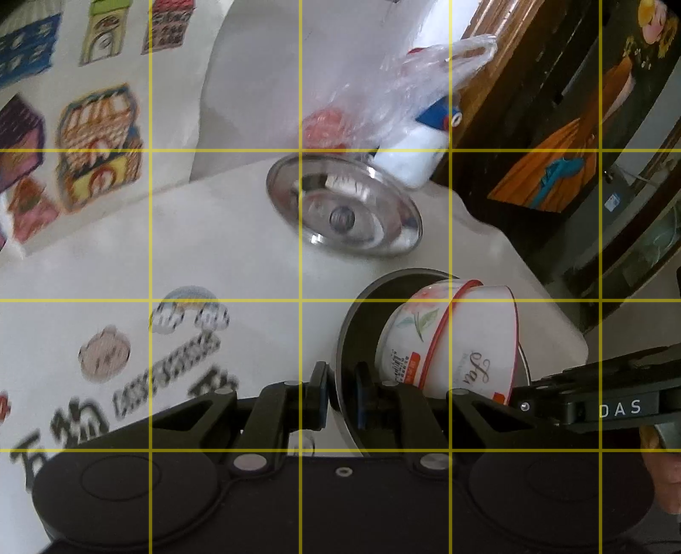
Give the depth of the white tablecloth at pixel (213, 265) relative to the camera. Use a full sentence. The distance between the lens and the white tablecloth at pixel (213, 265) is 249 mm.
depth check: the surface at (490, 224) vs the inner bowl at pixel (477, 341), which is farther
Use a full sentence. When the surface at (490, 224) and the inner bowl at pixel (477, 341) are compared by camera distance, the farther is the surface at (490, 224).
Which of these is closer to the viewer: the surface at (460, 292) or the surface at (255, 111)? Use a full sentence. Looking at the surface at (460, 292) and the surface at (255, 111), the camera sits closer to the surface at (460, 292).
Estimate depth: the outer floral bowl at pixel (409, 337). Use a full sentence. The outer floral bowl at pixel (409, 337) lies at roughly 127 mm from the camera.
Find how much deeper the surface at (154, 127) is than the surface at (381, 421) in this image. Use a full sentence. From the viewpoint, the surface at (154, 127) is farther than the surface at (381, 421) by approximately 116 mm.
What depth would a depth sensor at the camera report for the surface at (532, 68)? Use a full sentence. From the lens, the surface at (532, 68) is about 418 mm away.
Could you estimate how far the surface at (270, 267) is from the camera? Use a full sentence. The distance from the camera to the surface at (270, 267) comes out to 269 mm.
